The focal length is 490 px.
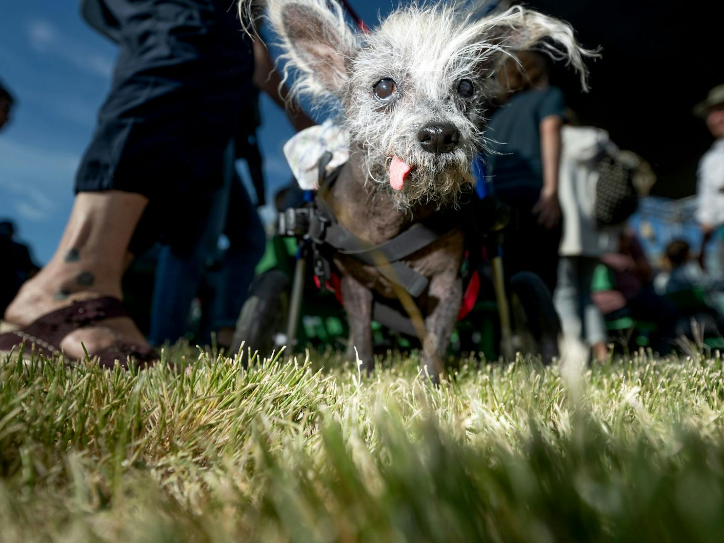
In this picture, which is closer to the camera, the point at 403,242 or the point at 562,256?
the point at 403,242

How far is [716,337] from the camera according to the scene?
4741 millimetres

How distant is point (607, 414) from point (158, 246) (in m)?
4.22

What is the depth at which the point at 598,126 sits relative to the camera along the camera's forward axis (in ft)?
26.9

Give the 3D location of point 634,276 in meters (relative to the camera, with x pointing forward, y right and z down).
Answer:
(5.05, 2.76, 0.05)

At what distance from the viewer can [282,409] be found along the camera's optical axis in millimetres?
1119

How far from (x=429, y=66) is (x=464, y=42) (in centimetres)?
18

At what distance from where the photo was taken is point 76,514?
591 mm

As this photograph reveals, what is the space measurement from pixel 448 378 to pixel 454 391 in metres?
0.30

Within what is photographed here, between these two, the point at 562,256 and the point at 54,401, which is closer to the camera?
the point at 54,401

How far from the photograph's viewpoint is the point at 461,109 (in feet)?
5.74

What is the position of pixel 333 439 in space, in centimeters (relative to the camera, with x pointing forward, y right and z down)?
(72, -4, 25)

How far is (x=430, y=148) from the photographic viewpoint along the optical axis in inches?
60.0

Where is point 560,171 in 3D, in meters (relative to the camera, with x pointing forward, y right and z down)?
(3.73, 1.49, -0.75)

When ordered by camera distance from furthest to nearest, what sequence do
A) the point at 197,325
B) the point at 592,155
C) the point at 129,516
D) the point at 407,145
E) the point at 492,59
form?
the point at 197,325 → the point at 592,155 → the point at 492,59 → the point at 407,145 → the point at 129,516

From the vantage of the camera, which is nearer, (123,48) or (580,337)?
(123,48)

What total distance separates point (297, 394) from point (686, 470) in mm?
792

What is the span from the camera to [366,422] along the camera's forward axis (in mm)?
1061

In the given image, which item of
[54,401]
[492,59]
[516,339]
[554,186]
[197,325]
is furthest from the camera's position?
[197,325]

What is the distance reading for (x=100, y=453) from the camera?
862 millimetres

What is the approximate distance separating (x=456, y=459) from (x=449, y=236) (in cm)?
126

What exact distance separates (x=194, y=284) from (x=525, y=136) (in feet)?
7.68

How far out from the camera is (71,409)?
3.15ft
